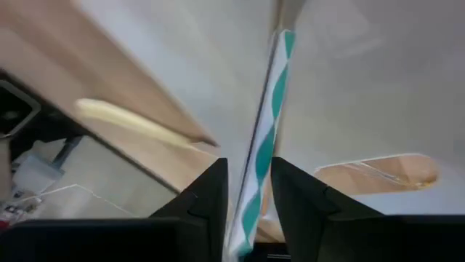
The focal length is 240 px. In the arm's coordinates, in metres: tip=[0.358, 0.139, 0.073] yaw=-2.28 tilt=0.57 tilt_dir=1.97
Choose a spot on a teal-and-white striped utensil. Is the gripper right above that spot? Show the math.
Teal-and-white striped utensil: at (263, 131)
Going straight down, the gripper lands at: (254, 169)
Offset right in the image ~ 0.001 m
Offset up in the image ~ 0.016 m
Image right, in the arm's axes = (cos(yaw), sin(yaw)) = (cos(-2.28), sin(-2.28)) = (-0.651, -0.759)
Image up, in the arm's axes = (-sin(yaw), cos(yaw)) = (0.759, -0.651)
Move = offset right * image right + offset up * image up = 0.001 * (-0.651, -0.759) + 0.016 * (0.759, -0.651) = (0.011, -0.011) m
New position = tip + move = (0.358, 0.139) + (0.011, -0.011) = (0.369, 0.128) m
Length of the move = sqrt(0.011**2 + (-0.011)**2) = 0.016 m
Lined up (within 0.02 m)? 0.016 < 0.02, so yes
